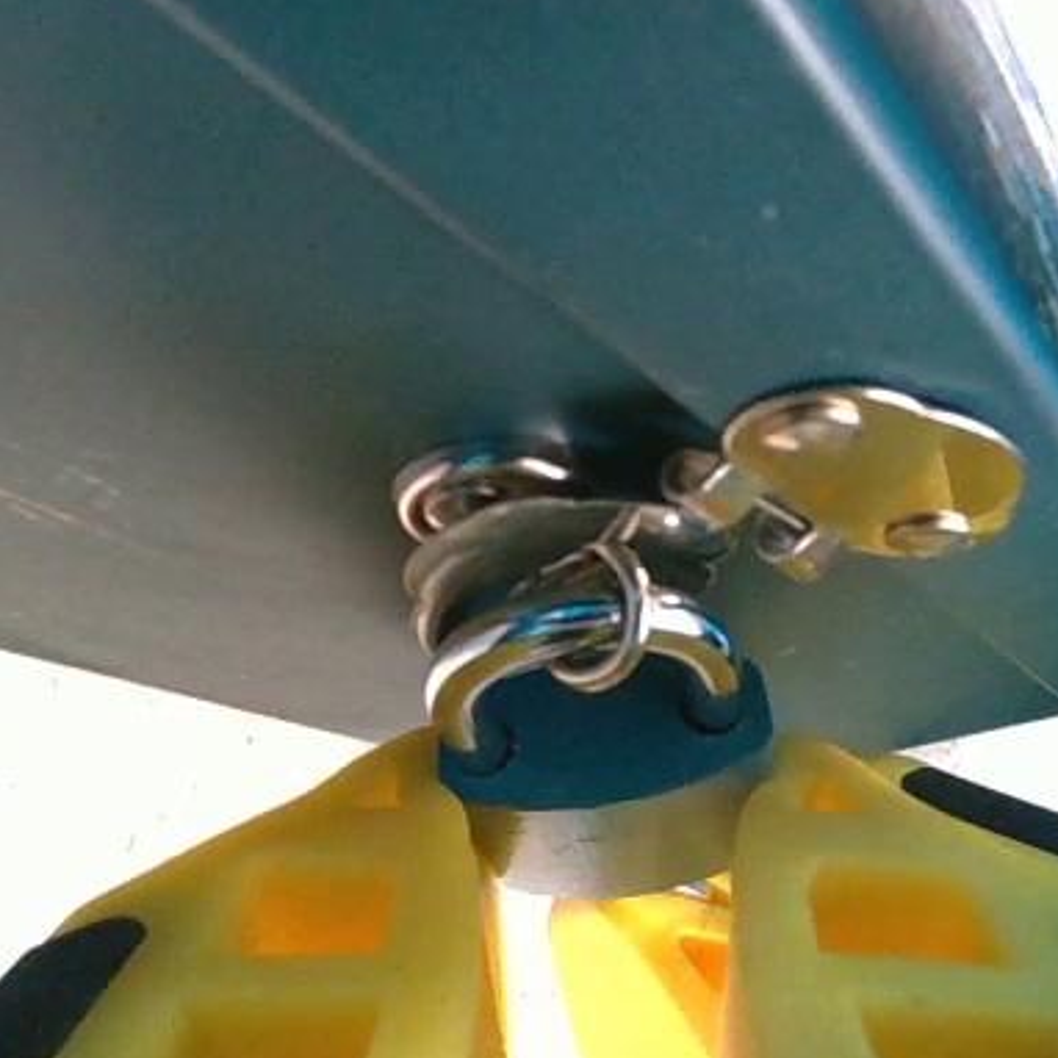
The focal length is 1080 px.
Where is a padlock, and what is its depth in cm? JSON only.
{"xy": [610, 793], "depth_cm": 7.8}
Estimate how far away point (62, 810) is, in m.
0.135
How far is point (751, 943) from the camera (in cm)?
6.2
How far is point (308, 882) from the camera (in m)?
0.067
